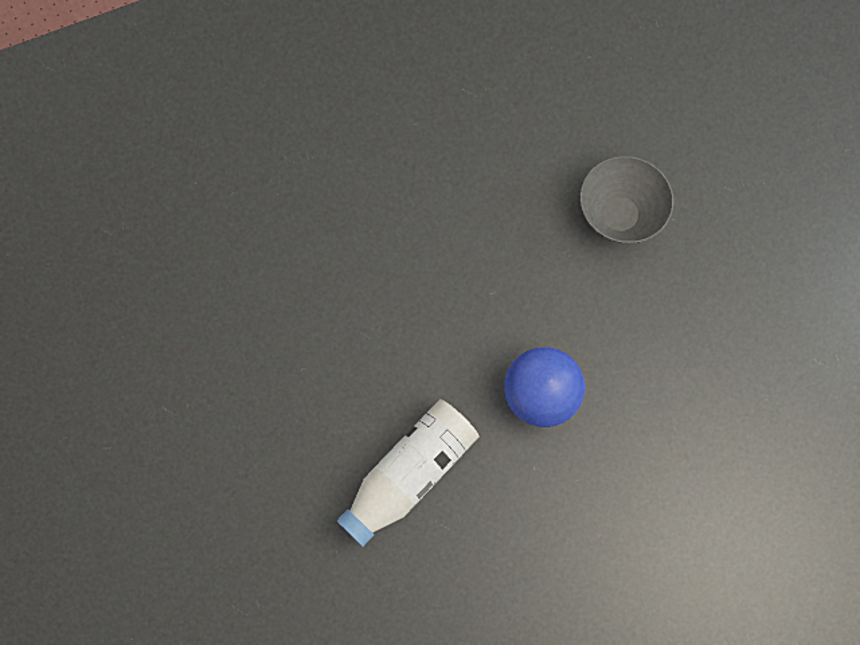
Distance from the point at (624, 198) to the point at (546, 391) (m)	0.219
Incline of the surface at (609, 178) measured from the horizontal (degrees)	54
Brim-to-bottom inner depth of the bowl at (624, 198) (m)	0.034
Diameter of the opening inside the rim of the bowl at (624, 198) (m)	0.079
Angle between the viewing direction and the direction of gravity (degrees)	16
